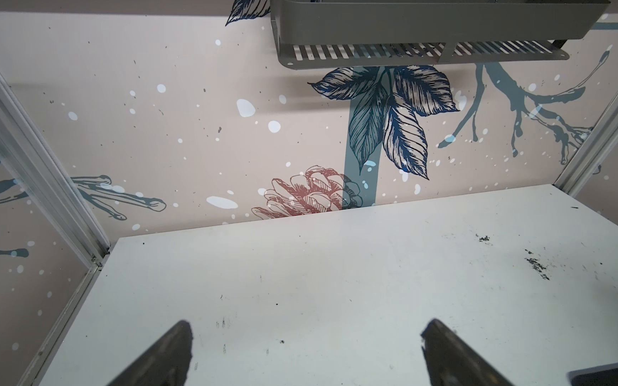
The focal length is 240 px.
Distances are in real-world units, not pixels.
Measured point to point, the spot at pixel (557, 364) and the spot at pixel (182, 256) are 24.5 inches apart.
The spot at pixel (182, 256) has a depth from the camera of 18.6 inches.
Depth-wise, of the spot at pixel (259, 216) and the spot at pixel (169, 187), the nearer is the spot at pixel (169, 187).
A string stretched from the spot at pixel (75, 83) to the spot at pixel (561, 156) would measure 42.0 inches.
